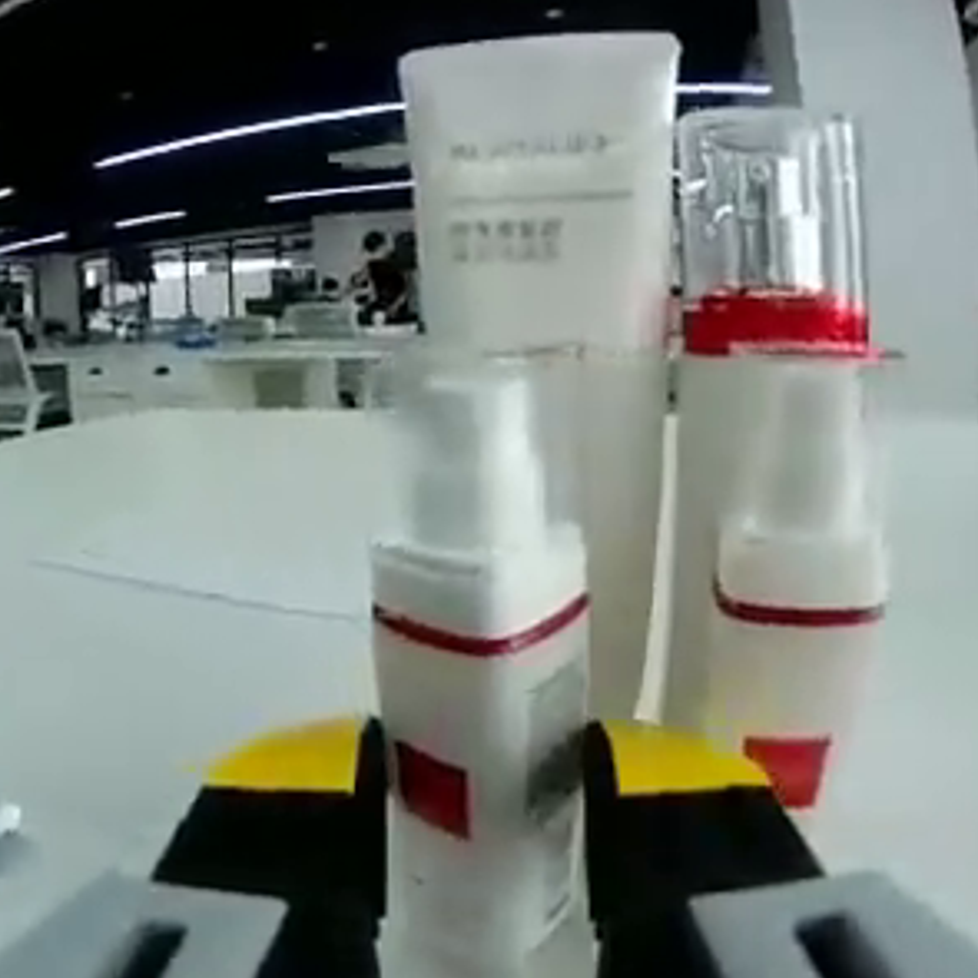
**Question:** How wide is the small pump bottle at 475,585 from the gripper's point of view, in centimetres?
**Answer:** 3.2 cm

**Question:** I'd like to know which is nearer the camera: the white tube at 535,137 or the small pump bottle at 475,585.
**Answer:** the small pump bottle

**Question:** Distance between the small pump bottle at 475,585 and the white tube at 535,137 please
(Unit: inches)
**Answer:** 3.5 in

